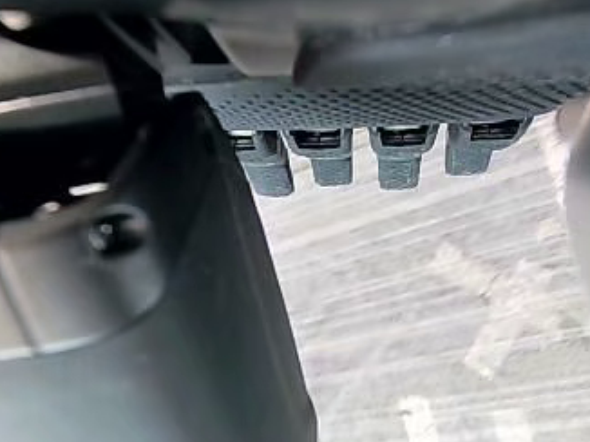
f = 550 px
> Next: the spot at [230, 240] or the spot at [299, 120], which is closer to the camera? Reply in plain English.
Out of the spot at [230, 240] and the spot at [299, 120], closest to the camera is the spot at [230, 240].
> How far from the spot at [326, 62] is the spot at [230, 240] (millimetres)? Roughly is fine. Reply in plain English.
The spot at [230, 240] and the spot at [326, 62] are 24 millimetres apart.
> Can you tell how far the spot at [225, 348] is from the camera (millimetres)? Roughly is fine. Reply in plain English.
The depth of the spot at [225, 348] is 61 millimetres.
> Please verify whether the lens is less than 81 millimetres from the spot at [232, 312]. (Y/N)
Y.
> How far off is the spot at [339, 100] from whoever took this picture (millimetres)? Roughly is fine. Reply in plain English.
By my estimate, the spot at [339, 100] is 83 millimetres from the camera.
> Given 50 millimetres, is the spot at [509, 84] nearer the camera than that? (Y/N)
N.
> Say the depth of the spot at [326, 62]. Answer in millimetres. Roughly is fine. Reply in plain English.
The spot at [326, 62] has a depth from the camera of 66 millimetres.
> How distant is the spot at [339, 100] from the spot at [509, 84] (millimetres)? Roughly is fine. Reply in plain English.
Between the spot at [509, 84] and the spot at [339, 100], the distance is 24 millimetres.
